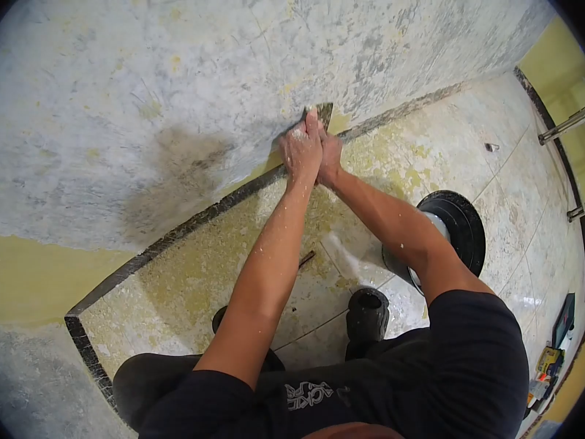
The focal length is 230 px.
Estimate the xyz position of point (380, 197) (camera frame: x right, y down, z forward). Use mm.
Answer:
(145, -36, 348)

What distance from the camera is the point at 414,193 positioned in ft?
2.083

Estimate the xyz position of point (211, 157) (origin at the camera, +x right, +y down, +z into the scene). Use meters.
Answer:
(-0.138, -0.107, 0.359)

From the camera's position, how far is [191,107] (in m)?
0.231

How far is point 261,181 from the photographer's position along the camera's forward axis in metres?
0.582

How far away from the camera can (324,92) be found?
0.349 meters

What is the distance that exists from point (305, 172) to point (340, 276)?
0.350m

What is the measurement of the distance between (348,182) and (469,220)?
331 mm

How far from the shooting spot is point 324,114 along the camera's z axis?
1.306 ft

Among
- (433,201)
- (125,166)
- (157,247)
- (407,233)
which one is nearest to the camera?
(125,166)

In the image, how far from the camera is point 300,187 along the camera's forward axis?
14.55 inches

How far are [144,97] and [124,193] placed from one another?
184 mm

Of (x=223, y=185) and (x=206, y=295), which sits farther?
(x=206, y=295)

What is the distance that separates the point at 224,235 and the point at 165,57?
526 millimetres

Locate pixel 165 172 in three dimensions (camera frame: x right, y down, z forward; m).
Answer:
(-0.203, -0.077, 0.315)

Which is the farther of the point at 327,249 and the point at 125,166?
the point at 327,249

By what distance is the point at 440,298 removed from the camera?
0.207 metres

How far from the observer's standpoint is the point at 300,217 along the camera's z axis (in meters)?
0.362

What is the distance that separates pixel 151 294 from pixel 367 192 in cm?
69.7

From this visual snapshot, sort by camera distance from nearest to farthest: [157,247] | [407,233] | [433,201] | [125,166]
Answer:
[125,166], [407,233], [433,201], [157,247]

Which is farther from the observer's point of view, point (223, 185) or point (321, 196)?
point (321, 196)

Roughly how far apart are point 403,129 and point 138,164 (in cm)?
76.7

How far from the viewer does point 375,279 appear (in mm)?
601
